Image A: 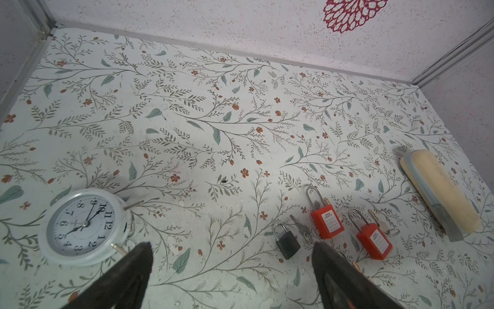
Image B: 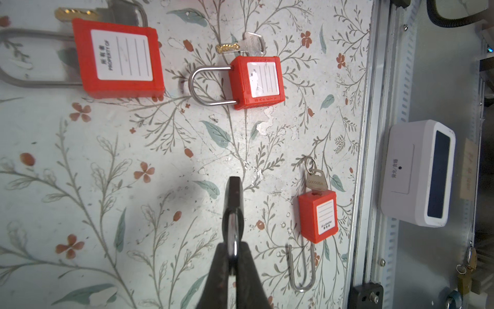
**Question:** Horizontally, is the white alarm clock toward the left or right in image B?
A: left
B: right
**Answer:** B

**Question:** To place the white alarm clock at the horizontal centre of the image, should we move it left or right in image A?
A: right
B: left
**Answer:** A

